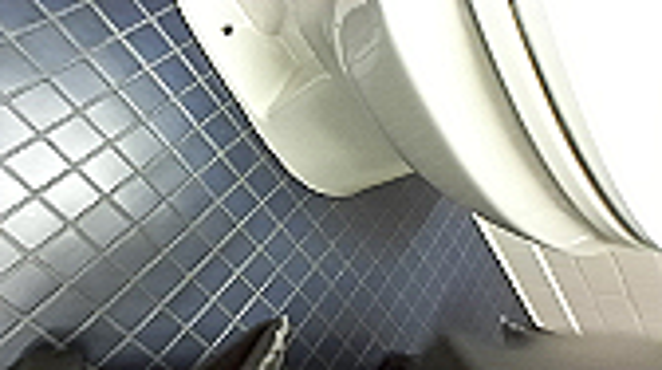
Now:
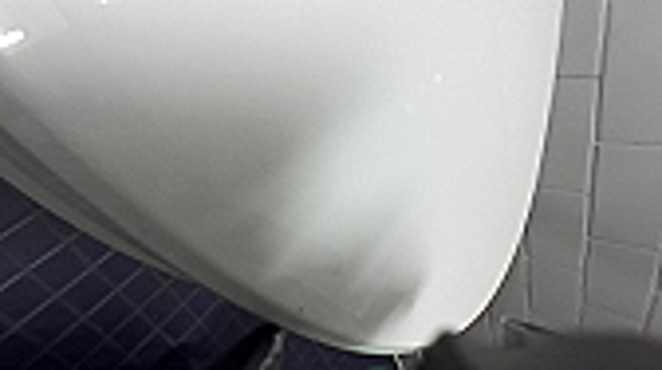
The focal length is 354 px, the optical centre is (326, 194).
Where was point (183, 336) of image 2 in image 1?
[392, 343]
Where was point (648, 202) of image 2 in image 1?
out of view
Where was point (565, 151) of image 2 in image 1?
out of view
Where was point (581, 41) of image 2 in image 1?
out of view
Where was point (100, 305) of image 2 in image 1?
[339, 315]
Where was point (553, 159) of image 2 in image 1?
out of view
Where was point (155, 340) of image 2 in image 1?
[375, 345]
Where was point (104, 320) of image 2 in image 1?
[343, 327]
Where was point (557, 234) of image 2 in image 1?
out of view
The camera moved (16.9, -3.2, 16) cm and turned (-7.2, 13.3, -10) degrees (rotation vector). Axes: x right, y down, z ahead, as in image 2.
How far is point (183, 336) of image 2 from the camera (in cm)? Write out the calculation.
Match in image 1: (392, 343)
Lens distortion: small
With the camera's turn undone = (392, 343) rotated by (7.2, -13.3, 10) degrees = (287, 294)
Disparity in x = 287 − 183 = 104 px
Pixels from centre = 287 − 326 = -39 px
Depth = (focal length × move right − pixels from centre × move ahead) ÷ disparity = (354 × 16.9 − (-39) × 16) ÷ 104 = (5982.6 − (-624)) ÷ 104 = 6606.6 ÷ 104 = 63.5 cm
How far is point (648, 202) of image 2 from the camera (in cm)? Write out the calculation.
Match in image 1: out of view, so can't triangulate
Depth by eye ≈ 43.7 cm
